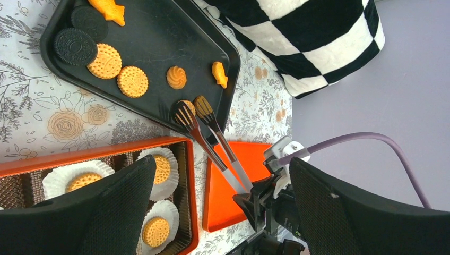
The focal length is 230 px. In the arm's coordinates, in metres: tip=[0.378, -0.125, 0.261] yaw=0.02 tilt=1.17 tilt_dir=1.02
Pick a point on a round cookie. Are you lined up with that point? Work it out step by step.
Round cookie: pixel (105, 67)
Where the gripper would land if lowered straight down: (77, 144)
Error right in the image ~ 0.028 m
Error up in the image ~ 0.106 m
Image right, in the arm's axes = (cos(yaw), sin(yaw)) = (cos(0.02), sin(0.02)) = (1.000, 0.020)
Image up, in the arm's axes = (-sin(yaw), cos(yaw)) = (-0.020, 1.000)
Move = error right * image right + error up * image up = 0.028 * (1.000, 0.020) + 0.106 * (-0.020, 1.000) = (0.026, 0.107) m
Goal = tip + move = (0.378, -0.125) + (0.026, 0.107) = (0.404, -0.018) m
Distance to move = sqrt(0.026**2 + 0.107**2) = 0.110 m
Lined up (within 0.02 m)? 0.110 >= 0.02, so no
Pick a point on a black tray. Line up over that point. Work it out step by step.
Black tray: pixel (169, 36)
Where the gripper would land if lowered straight down: (77, 144)
Error right in the image ~ 0.144 m
Error up in the image ~ 0.189 m
Image right, in the arm's axes = (cos(yaw), sin(yaw)) = (cos(0.02), sin(0.02)) = (1.000, 0.020)
Image up, in the arm's axes = (-sin(yaw), cos(yaw)) = (-0.020, 1.000)
Move = error right * image right + error up * image up = 0.144 * (1.000, 0.020) + 0.189 * (-0.020, 1.000) = (0.140, 0.192) m
Goal = tip + move = (0.378, -0.125) + (0.140, 0.192) = (0.518, 0.067) m
Distance to move = sqrt(0.140**2 + 0.192**2) = 0.238 m
Lined up before moving (within 0.02 m)? 0.238 >= 0.02, so no
